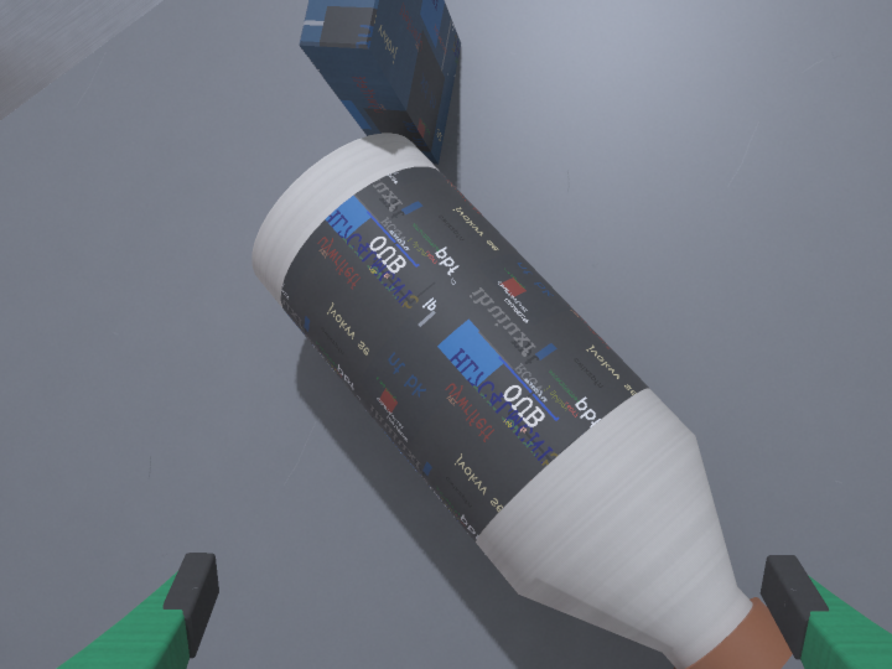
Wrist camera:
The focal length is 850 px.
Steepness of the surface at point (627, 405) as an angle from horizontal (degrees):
47 deg
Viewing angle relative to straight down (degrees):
17 deg
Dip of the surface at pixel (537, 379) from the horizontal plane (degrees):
21 deg
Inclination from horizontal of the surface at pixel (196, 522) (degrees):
0 deg
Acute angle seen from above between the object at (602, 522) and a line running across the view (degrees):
49 deg
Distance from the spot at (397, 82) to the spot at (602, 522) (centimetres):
13.5 centimetres
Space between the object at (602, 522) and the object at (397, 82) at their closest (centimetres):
0.6 centimetres
